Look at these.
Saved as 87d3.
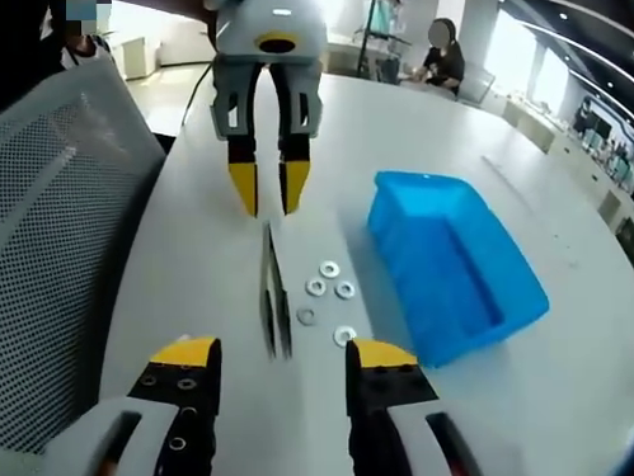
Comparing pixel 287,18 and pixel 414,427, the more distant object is pixel 287,18.
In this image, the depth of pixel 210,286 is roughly 185 mm.
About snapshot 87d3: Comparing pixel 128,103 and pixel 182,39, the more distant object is pixel 182,39.
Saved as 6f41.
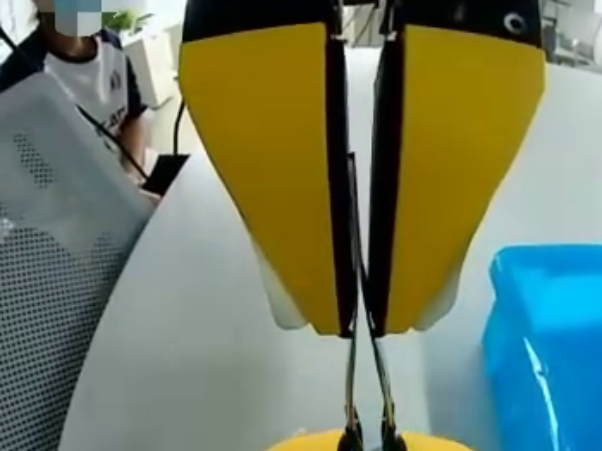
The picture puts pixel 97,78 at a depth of 650 mm.
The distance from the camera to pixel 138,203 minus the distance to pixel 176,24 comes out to -3027 mm.
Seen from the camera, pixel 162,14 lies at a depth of 3610 mm.
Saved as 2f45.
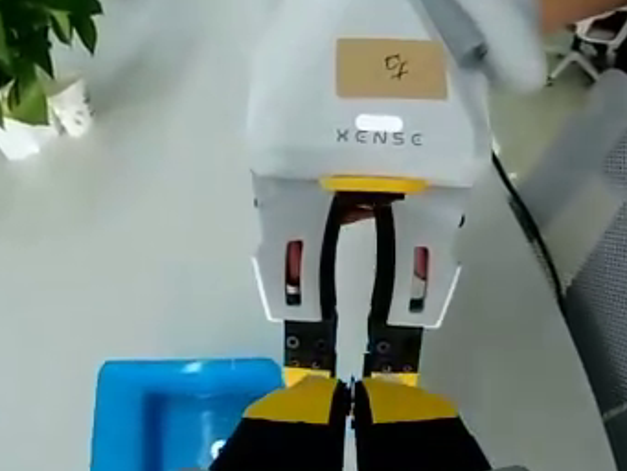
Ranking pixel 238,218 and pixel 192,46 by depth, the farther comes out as pixel 192,46.
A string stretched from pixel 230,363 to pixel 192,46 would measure 613 mm.
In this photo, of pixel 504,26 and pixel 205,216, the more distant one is pixel 205,216.
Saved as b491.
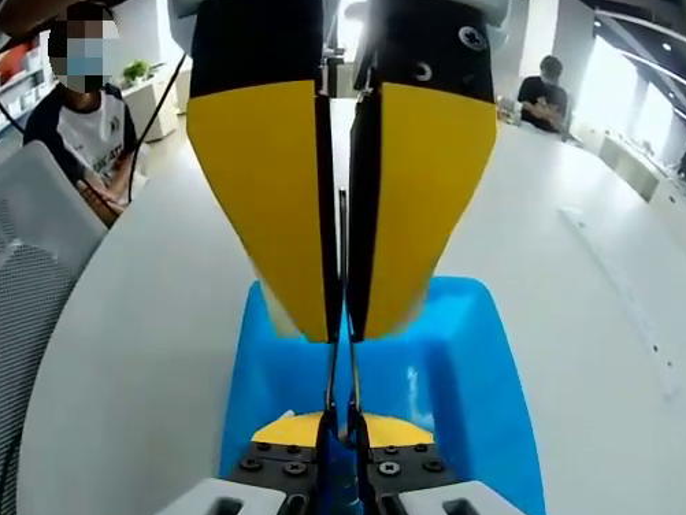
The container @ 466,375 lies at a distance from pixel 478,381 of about 13 mm.
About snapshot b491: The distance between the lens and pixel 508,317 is 189 mm.
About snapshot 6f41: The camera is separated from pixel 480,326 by 158 mm.
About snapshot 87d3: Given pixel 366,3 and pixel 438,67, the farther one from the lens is pixel 438,67.
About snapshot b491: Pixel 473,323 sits 140 mm from the camera.
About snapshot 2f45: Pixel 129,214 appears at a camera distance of 371 mm.
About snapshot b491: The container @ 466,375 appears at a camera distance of 138 mm.
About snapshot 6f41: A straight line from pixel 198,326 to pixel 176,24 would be 4037 mm long.
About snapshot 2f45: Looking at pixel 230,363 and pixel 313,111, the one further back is pixel 230,363.
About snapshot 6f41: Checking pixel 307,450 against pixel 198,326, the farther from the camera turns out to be pixel 198,326.
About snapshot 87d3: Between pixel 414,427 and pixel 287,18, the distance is 189 mm.
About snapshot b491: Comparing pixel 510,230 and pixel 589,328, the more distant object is pixel 510,230.
